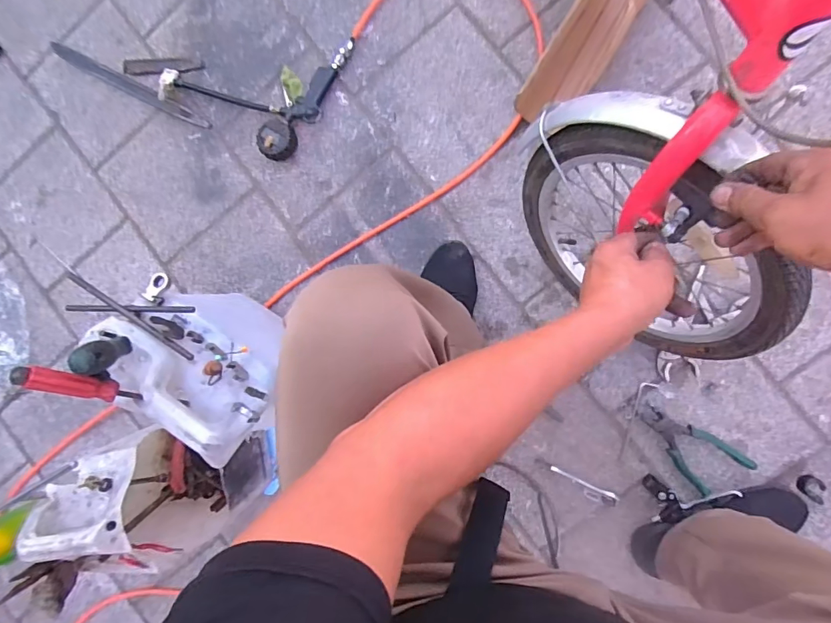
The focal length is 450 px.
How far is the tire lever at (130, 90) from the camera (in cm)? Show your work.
Opposite edges: (52, 47), (209, 126)
Physical span: about 35.4 cm
Span in the image = sqrt((209 - 52)^2 + (126 - 47)^2) = 176 px
Depth = focal length * physical span / span in the image = 450 * 35.4 / 176 = 90.5 cm
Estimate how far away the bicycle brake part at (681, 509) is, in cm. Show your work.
Opposite edges: (642, 479), (741, 497)
Physical span: about 17.6 cm
Span in the image = sqrt((741 - 642)^2 + (497 - 479)^2) = 101 px
Depth = focal length * physical span / span in the image = 450 * 17.6 / 101 = 78.4 cm
